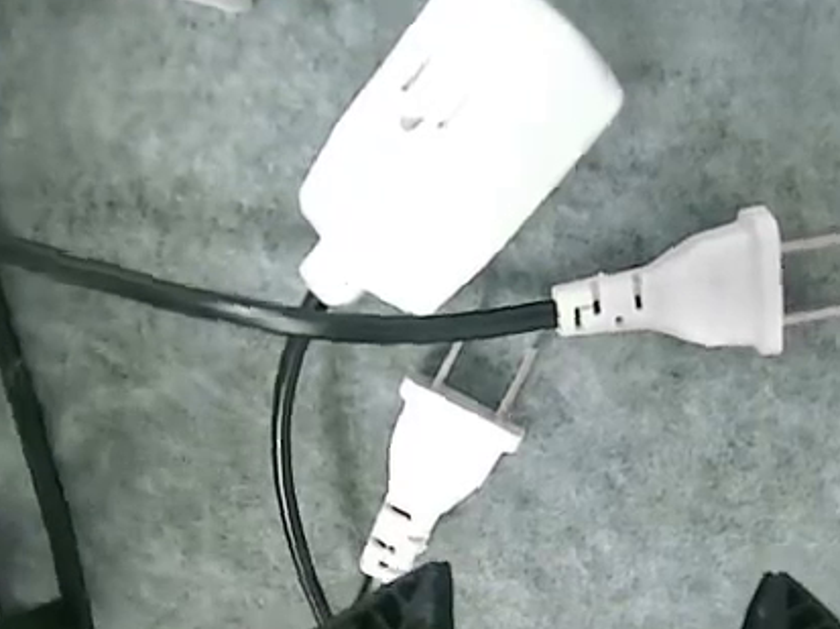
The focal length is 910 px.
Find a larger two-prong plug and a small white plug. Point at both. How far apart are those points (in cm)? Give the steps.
Larger two-prong plug: pixel (704, 296), depth: about 15.8 cm
Small white plug: pixel (440, 459), depth: about 16.9 cm
Difference in the image plane: about 5.4 cm
Depth difference = 16.9 - 15.8 = 1.1 cm
Distance = sqrt(difference in the image plane^2 + depth difference^2) = sqrt(5.4^2 + 1.1^2) = 5.5 cm
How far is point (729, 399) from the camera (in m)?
0.175
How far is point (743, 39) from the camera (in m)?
0.158
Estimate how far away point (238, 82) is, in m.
0.164
